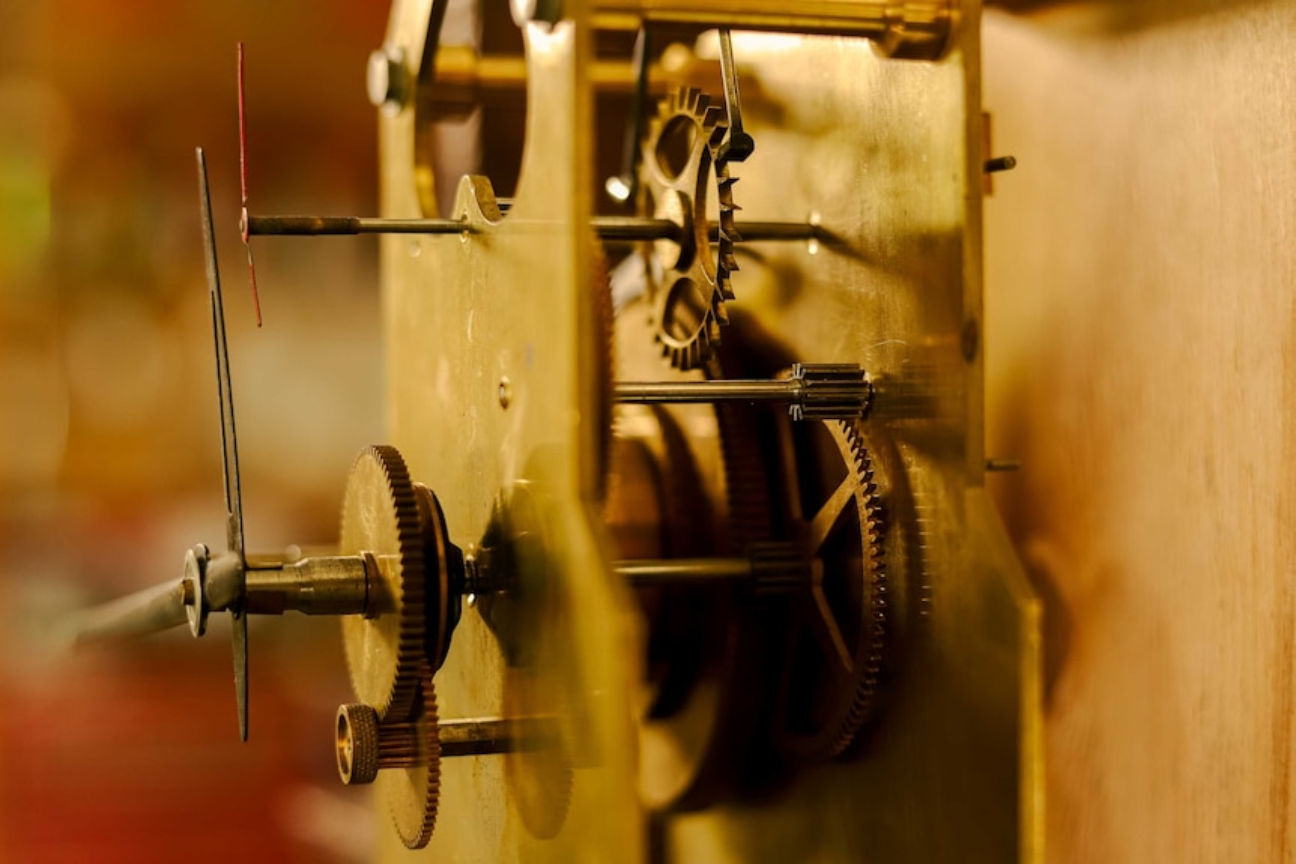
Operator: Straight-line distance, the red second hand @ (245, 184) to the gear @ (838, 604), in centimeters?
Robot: roughly 7.1 cm
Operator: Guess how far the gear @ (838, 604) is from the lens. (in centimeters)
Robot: roughly 24.2 cm
